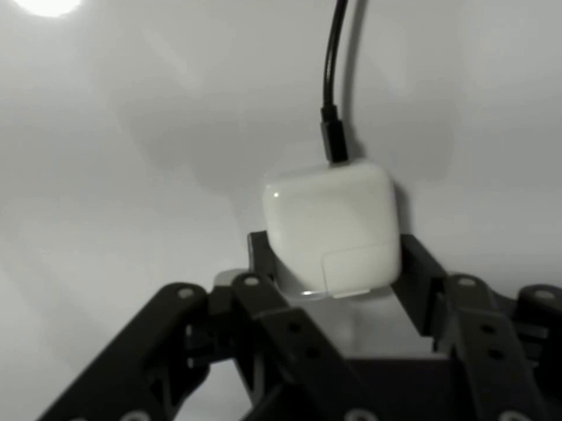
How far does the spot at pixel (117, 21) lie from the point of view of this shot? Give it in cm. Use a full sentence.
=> The camera is separated from the spot at pixel (117, 21) by 16.3 cm.
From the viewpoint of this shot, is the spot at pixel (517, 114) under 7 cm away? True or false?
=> false
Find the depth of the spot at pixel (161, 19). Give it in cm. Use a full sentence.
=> The spot at pixel (161, 19) sits 16.3 cm from the camera.
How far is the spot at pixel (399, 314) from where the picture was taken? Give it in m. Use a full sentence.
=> The estimated depth of the spot at pixel (399, 314) from the camera is 0.185 m.
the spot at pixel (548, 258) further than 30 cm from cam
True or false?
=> false
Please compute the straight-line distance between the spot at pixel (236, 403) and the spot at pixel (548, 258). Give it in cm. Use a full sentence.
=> Measured point to point, the spot at pixel (236, 403) and the spot at pixel (548, 258) are 14.6 cm apart.
